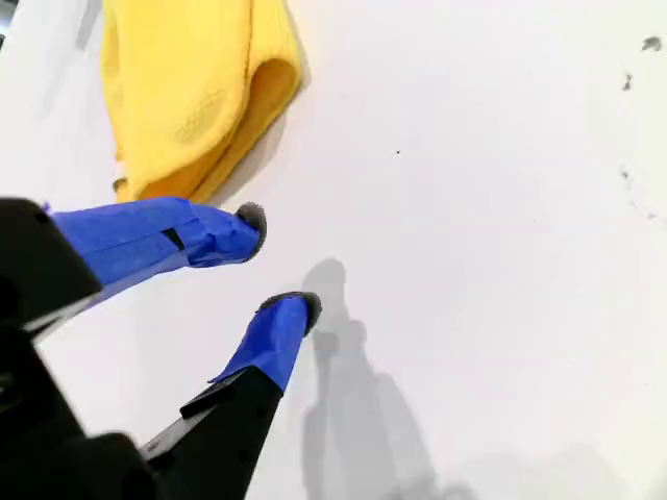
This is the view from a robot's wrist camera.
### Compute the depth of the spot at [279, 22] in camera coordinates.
The camera is 7.9 in from the spot at [279, 22].

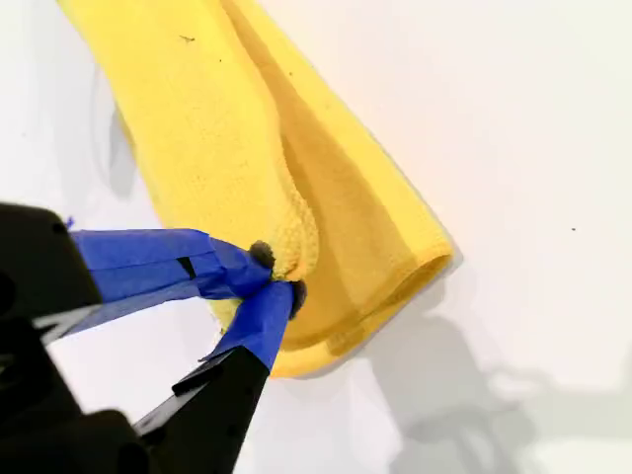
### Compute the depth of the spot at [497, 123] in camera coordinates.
The camera is 6.0 in from the spot at [497, 123].

